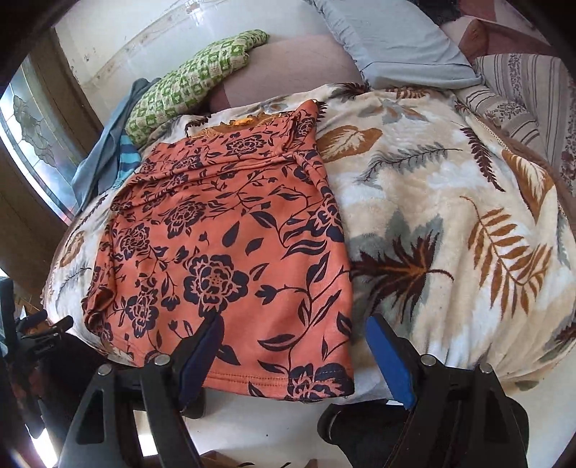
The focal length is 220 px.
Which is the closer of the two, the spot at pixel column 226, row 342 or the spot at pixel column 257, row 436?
the spot at pixel column 226, row 342

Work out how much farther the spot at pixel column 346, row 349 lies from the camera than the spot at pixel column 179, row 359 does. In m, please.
around 0.073 metres

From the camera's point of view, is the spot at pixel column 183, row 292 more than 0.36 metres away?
no

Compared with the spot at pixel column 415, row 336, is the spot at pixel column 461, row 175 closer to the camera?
no

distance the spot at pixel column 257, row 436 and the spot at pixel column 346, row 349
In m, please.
around 0.531 metres

